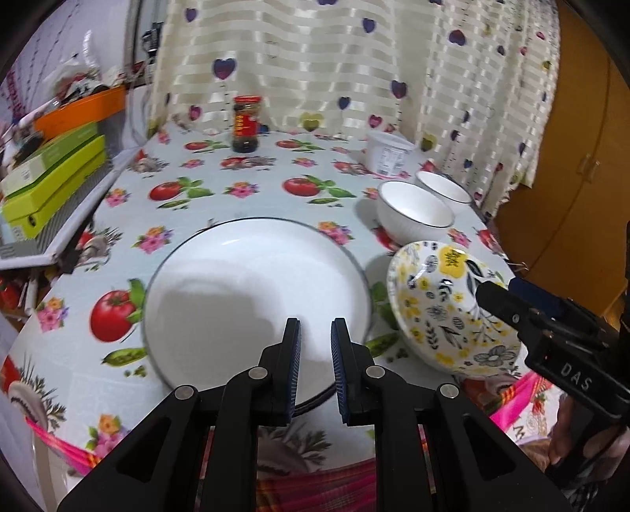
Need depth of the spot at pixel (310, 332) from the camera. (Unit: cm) 18.1 cm
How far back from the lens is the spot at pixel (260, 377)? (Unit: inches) 3.0 in
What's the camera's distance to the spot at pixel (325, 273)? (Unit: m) 0.210 m
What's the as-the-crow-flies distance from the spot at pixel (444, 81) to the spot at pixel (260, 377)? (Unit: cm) 89.9 cm
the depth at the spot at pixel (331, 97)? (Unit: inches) 23.1 in
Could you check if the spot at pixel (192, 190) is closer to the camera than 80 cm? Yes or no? yes
